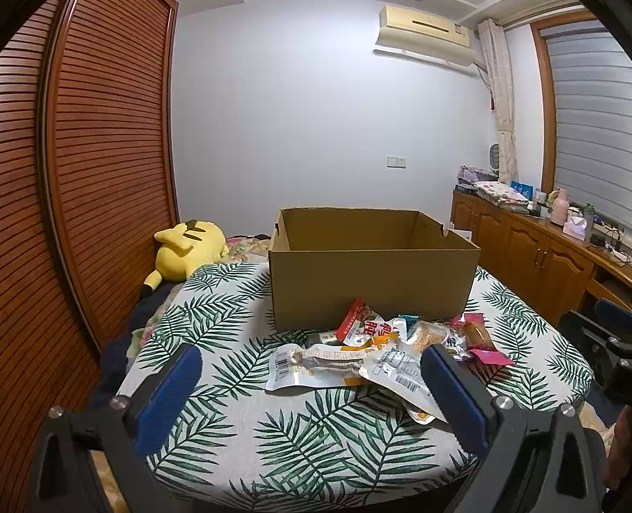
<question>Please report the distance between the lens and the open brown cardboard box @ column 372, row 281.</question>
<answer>The distance between the lens and the open brown cardboard box @ column 372, row 281 is 0.328 meters.</answer>
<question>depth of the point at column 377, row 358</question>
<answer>The depth at the point at column 377, row 358 is 0.242 meters.</answer>
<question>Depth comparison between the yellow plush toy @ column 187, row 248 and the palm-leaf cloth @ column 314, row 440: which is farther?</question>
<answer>Looking at the yellow plush toy @ column 187, row 248 and the palm-leaf cloth @ column 314, row 440, the one further back is the yellow plush toy.</answer>
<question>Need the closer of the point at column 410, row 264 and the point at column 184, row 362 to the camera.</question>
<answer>Of the two, the point at column 410, row 264 and the point at column 184, row 362, the one nearest the camera is the point at column 184, row 362.</answer>
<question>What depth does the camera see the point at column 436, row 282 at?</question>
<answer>The depth of the point at column 436, row 282 is 0.327 meters.</answer>
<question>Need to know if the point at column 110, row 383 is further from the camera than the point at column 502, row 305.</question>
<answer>Yes</answer>
